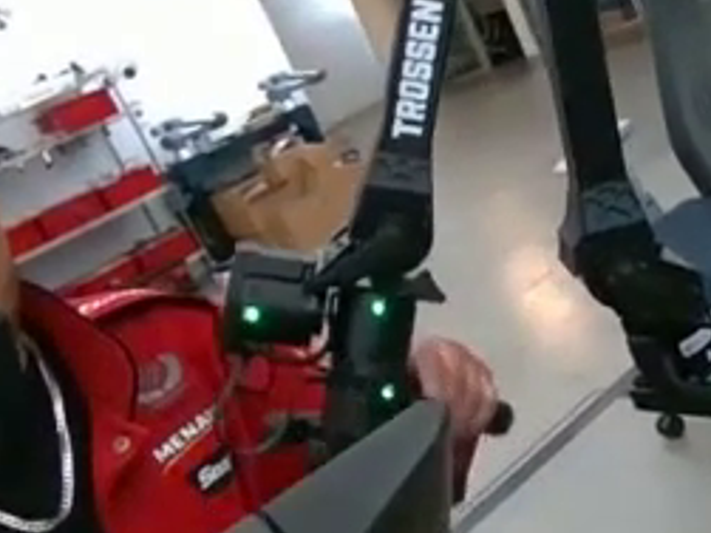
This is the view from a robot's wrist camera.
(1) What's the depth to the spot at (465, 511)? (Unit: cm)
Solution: 237.6 cm
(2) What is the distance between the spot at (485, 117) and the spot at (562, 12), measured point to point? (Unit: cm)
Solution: 506.2 cm
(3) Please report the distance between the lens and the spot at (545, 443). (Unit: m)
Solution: 2.487 m
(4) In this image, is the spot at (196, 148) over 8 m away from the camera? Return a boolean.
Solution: false
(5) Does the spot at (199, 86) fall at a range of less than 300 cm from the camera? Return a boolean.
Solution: false
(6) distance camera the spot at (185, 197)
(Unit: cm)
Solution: 534.3 cm
